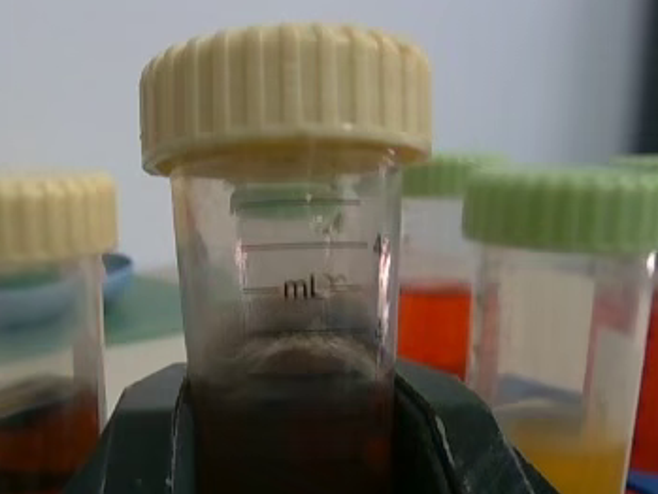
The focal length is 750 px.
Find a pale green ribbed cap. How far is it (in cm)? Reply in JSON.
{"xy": [575, 210], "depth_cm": 11.8}
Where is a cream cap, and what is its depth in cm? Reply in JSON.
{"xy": [278, 82], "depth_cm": 7.3}
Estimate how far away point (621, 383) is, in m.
0.128
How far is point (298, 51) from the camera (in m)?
0.073
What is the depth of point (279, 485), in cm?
8.0
